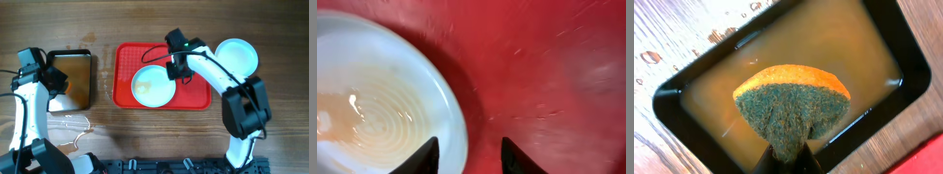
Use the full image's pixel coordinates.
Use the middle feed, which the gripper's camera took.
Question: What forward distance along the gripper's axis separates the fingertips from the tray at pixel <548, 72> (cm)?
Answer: The forward distance from the fingertips along the gripper's axis to the tray at pixel <548, 72> is 3.8 cm.

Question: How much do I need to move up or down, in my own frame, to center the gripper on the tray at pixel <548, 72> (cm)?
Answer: Looking through the wrist camera, the vertical separation between the gripper's forward line and the tray at pixel <548, 72> is 3.2 cm up.

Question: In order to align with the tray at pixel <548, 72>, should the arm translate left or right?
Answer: In the photo, the tray at pixel <548, 72> is found to the right of the gripper.

